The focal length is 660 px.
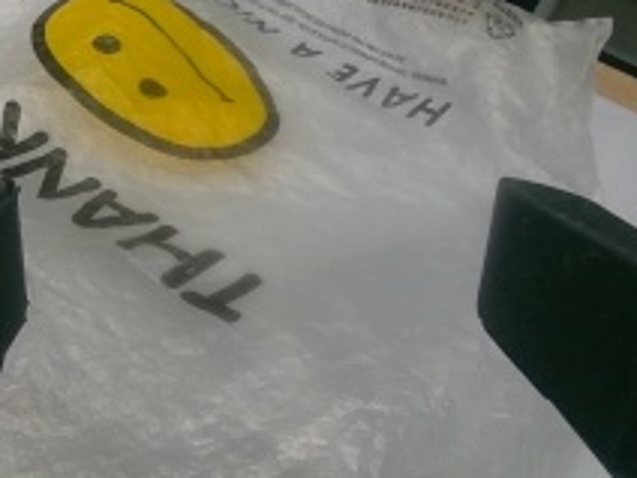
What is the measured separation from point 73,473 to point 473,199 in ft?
0.624

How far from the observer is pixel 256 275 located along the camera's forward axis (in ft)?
0.739

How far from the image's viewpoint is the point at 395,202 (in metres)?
0.274

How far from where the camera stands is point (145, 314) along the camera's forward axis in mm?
200

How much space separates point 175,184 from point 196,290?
0.169 ft

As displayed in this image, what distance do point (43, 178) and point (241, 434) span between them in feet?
0.385

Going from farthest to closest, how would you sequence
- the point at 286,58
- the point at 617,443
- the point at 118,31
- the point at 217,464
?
the point at 286,58
the point at 118,31
the point at 217,464
the point at 617,443

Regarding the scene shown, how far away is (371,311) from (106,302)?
0.089 meters

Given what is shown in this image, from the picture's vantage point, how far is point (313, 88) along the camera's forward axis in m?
0.303

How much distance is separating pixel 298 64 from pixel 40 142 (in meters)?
0.128

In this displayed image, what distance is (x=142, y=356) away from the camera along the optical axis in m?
0.189

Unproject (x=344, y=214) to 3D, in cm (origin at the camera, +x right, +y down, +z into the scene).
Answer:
(0.9, -1.0, 26.0)

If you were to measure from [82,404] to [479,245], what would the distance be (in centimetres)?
16.3

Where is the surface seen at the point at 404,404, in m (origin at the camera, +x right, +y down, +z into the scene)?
(0.024, 0.049, 0.207)

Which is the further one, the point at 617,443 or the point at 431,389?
the point at 431,389

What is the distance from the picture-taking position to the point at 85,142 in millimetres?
246

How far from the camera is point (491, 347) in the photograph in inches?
9.25

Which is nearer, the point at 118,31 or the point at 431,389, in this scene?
the point at 431,389

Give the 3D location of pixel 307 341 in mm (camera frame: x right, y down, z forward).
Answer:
(-4, 32, 213)

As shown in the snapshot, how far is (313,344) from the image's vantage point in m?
0.212

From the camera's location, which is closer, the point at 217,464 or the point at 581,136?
the point at 217,464

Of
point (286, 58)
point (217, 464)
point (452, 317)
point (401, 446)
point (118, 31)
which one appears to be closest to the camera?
point (217, 464)

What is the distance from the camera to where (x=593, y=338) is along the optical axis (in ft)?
0.280
